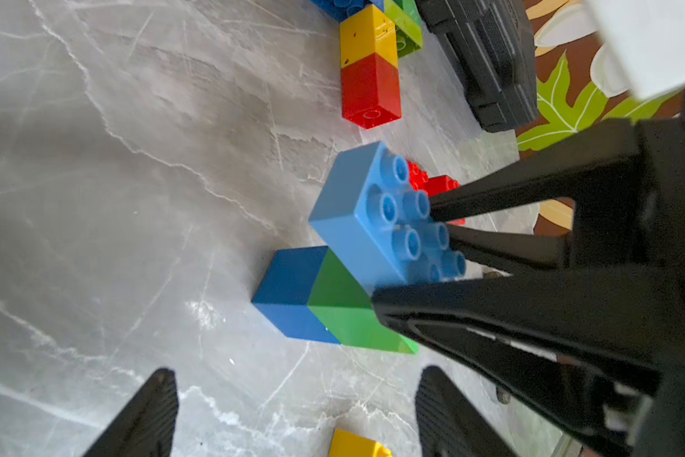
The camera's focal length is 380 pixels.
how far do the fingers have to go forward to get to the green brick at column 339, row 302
about 0.057 m
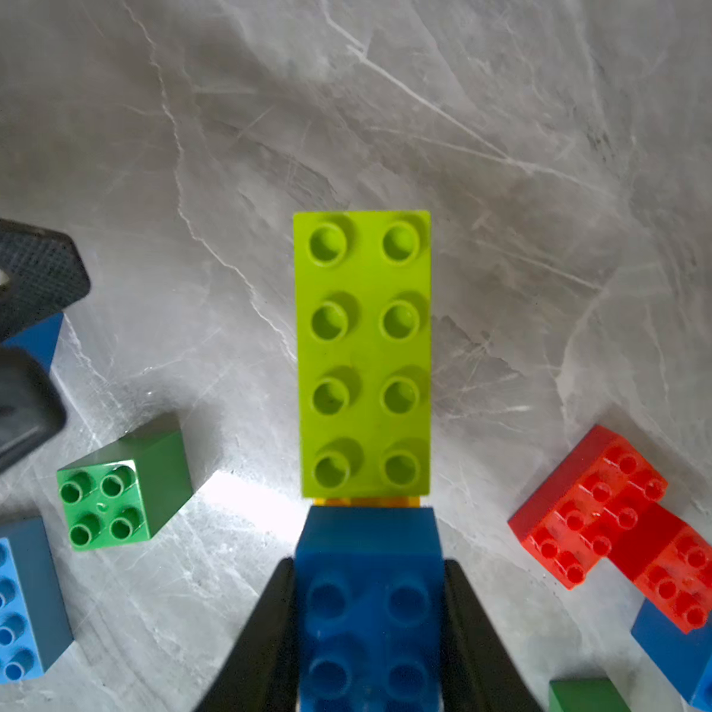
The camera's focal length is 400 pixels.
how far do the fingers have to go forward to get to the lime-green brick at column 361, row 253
about 0.029 m
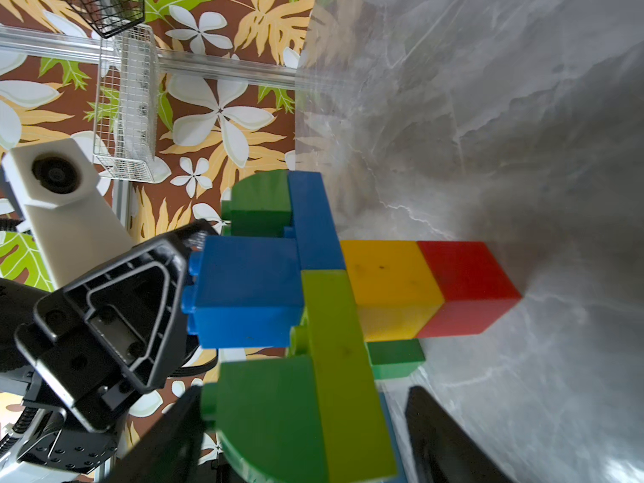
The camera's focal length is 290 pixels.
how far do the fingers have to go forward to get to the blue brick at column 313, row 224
about 0.057 m
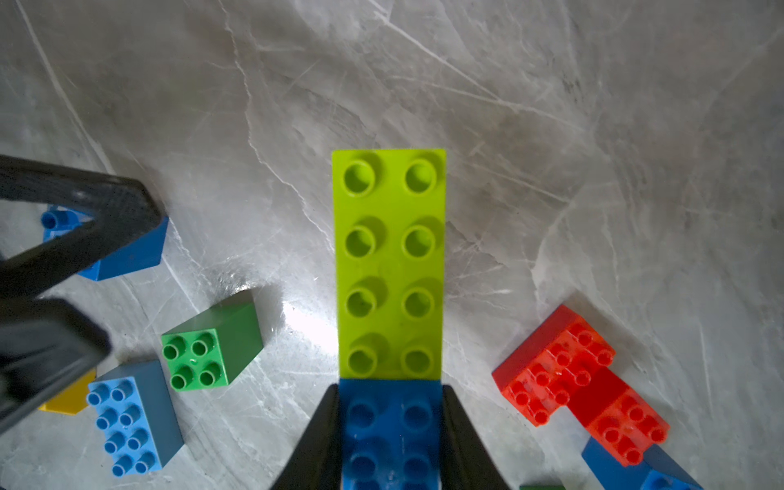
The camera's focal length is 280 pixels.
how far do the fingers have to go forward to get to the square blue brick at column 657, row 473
about 0.020 m
